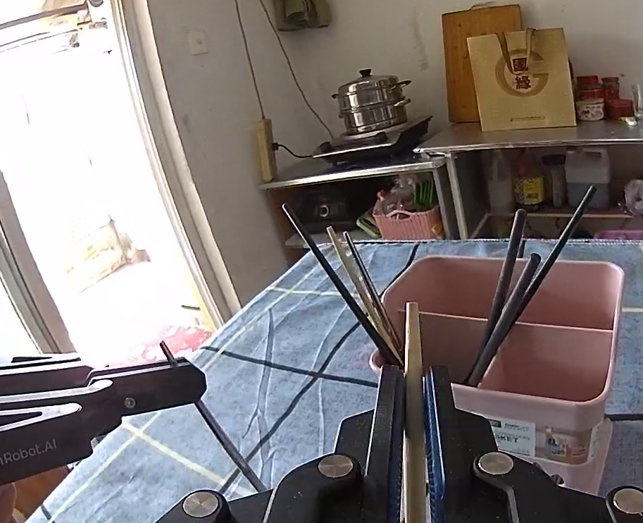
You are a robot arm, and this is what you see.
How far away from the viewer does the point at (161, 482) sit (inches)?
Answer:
14.4 inches from the camera.
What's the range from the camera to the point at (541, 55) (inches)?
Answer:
Maybe 42.4 inches.
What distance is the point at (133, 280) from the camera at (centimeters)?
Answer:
Estimated at 343.2 centimeters.
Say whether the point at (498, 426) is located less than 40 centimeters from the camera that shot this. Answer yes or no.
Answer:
Yes
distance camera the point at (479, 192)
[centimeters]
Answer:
145.8 centimeters, roughly.
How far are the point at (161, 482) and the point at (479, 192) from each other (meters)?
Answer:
They're about 1.389 meters apart.
